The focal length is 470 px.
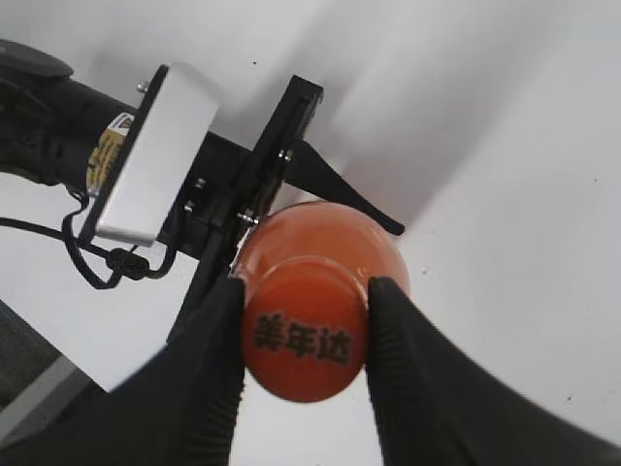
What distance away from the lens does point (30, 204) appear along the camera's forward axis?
369mm

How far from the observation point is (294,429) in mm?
350

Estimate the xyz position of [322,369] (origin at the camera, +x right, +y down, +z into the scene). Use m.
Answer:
(0.002, 0.033, 0.103)

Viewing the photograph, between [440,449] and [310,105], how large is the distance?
0.720 ft

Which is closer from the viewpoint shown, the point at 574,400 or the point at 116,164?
the point at 116,164

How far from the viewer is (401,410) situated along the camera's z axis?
8.9cm

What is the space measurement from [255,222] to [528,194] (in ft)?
0.634

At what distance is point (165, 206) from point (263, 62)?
19.3 cm

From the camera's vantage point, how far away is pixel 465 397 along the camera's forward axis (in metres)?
0.071

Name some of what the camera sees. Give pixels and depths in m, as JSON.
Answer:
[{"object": "orange cap", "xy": [303, 329], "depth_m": 0.102}]

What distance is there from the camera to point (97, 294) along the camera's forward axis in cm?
36.5

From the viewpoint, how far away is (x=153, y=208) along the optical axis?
0.581ft

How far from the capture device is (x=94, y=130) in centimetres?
24.3

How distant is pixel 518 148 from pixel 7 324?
1.413 metres

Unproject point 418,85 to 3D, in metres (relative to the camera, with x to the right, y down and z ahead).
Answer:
(0.072, -0.088, 0.325)

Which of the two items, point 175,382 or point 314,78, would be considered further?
point 314,78

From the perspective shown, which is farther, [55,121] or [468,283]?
[468,283]

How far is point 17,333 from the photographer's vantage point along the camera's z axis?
1.302 meters
